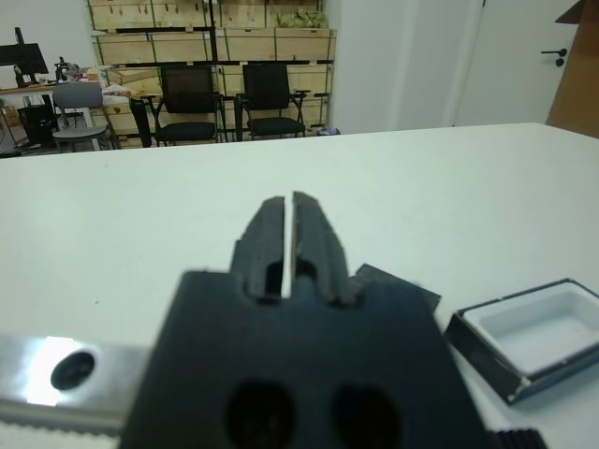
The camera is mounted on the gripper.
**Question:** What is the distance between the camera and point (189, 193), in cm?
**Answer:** around 39.7 cm

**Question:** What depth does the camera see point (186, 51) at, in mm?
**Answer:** around 2481 mm

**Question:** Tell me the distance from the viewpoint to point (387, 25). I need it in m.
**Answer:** around 2.371 m

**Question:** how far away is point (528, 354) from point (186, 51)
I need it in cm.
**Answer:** around 303.1 cm

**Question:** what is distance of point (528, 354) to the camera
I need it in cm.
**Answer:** around 16.2 cm

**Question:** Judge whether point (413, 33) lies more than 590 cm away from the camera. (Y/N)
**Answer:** N

